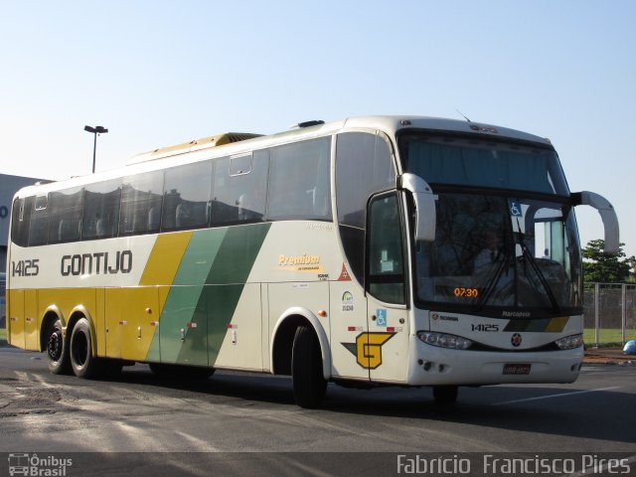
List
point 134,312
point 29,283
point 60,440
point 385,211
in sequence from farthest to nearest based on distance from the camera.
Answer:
point 29,283, point 134,312, point 385,211, point 60,440

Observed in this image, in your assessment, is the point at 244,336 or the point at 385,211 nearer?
the point at 385,211

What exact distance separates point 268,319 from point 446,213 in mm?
3346

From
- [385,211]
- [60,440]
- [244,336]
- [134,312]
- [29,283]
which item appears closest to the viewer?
[60,440]

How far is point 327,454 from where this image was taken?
8703mm

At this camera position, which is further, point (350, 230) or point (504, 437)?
point (350, 230)

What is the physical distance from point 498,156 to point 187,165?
18.8ft

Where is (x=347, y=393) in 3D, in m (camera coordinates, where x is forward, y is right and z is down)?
(15.34, 0.47, 2.48)

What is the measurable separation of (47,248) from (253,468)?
12.5m

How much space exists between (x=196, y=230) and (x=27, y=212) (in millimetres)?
6919

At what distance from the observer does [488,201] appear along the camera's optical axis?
11.5 m

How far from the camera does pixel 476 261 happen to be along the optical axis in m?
11.2

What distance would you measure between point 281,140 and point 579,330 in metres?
4.85

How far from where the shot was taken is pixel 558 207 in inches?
476

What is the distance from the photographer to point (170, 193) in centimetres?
1584

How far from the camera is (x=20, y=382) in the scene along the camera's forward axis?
53.8 ft

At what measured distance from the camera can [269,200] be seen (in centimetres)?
1348

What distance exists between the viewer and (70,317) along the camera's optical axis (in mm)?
18578

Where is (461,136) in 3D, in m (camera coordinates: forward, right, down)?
(11.77, 1.77, -1.25)

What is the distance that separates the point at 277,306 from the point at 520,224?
356 centimetres

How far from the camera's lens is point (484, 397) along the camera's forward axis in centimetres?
1446

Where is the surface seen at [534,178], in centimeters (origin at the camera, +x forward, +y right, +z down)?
(1207, 273, -76)

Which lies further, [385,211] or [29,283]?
[29,283]
